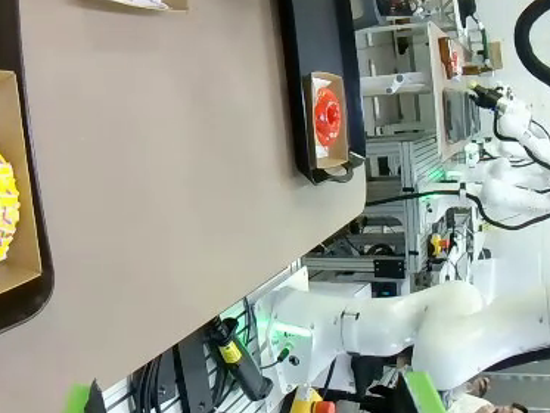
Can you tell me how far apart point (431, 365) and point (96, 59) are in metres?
0.710

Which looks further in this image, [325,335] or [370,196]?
[370,196]

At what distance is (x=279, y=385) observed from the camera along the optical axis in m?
1.024

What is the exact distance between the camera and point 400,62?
3622mm

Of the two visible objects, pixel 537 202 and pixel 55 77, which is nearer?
pixel 55 77

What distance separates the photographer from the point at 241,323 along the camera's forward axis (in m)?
0.911

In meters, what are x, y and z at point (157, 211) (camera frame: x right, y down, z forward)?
(-0.116, 0.005, 0.516)

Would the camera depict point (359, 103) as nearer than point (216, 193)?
No

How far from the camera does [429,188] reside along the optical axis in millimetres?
2479

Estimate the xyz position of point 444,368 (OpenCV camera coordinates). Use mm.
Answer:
(287, 269, 839)

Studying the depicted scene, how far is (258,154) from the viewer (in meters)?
0.700

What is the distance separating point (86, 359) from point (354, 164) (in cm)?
65.9

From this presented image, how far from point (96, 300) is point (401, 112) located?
9.541 feet

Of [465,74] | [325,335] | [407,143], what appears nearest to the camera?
[325,335]

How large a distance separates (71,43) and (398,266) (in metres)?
2.194

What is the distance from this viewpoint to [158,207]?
51.9 cm

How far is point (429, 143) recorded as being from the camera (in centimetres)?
256.7

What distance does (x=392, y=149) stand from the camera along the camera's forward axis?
8.172 feet

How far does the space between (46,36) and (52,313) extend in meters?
0.224

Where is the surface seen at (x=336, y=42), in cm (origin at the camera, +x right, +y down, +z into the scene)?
(11.7, -30.6, 96.0)

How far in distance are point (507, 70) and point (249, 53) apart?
4.115m

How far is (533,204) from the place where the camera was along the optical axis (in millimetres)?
2228

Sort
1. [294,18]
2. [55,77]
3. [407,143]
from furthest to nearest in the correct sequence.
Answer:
[407,143], [294,18], [55,77]
